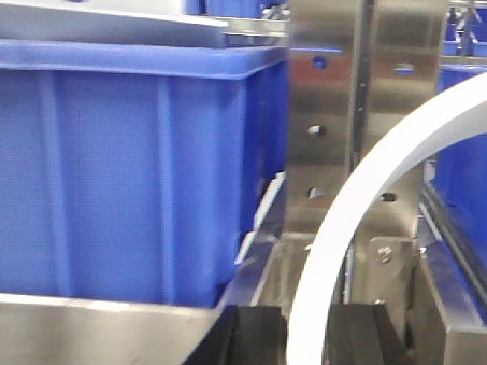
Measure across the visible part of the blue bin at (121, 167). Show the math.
True size ≈ 15.6 cm
Edges: (118, 299), (125, 45)
Size in pixels = sqrt((125 - 118)^2 + (299 - 45)^2) = 254 px
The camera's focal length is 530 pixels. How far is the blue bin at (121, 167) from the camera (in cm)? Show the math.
Distance from the camera = focal length * true size / size in pixels = 530 * 15.6 / 254 = 32.6 cm
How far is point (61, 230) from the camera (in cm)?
31.7
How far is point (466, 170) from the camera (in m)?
0.57
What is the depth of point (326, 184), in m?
0.40
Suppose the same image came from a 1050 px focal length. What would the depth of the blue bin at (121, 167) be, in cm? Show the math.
Distance from the camera = focal length * true size / size in pixels = 1050 * 15.6 / 254 = 64.5 cm
